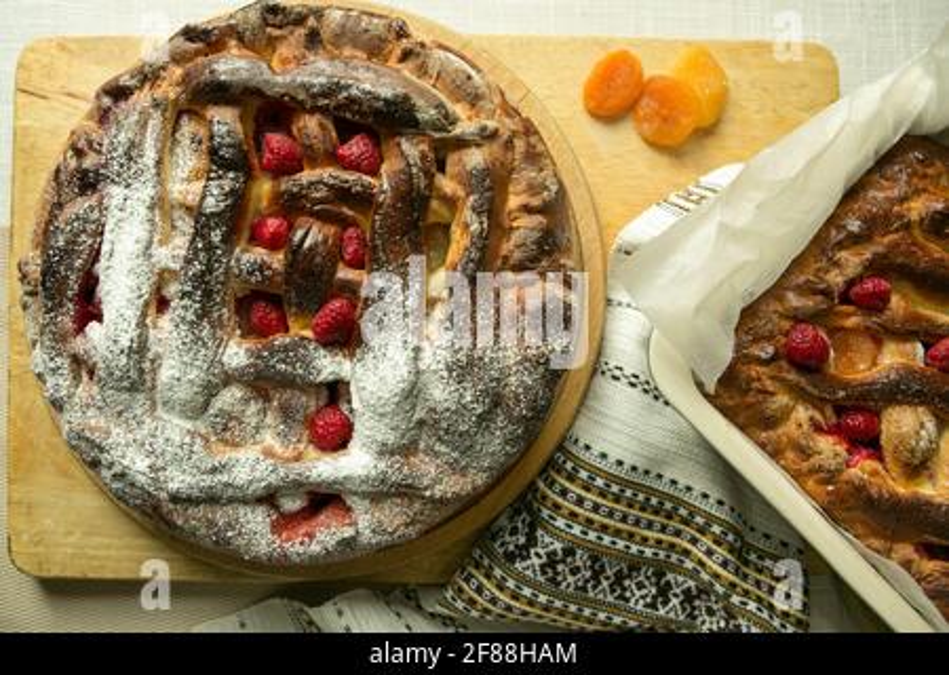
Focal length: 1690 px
Can you tell how far the striped woven cloth at (612, 519) is from the camera?
Answer: Around 82.2 cm.
Where along the depth axis is the rectangular baking tray at (781, 490), counting from the camera?
Answer: Close to 75.7 cm.
How far is the wooden cutting board at (553, 81) from me, looking through this camera?
Answer: Roughly 84.5 cm.
What is the depth value of the dried apricot at (703, 81)?
Answer: The dried apricot at (703, 81) sits about 83.9 cm away.
Give an estimate of the distance between the wooden cutting board at (553, 81) and the rectangular baking tray at (781, 490).
Answer: Straight line: 23.6 cm.
Tell me the distance from the viewpoint to the spot at pixel (66, 342).
Answer: It's roughly 78.4 cm from the lens.
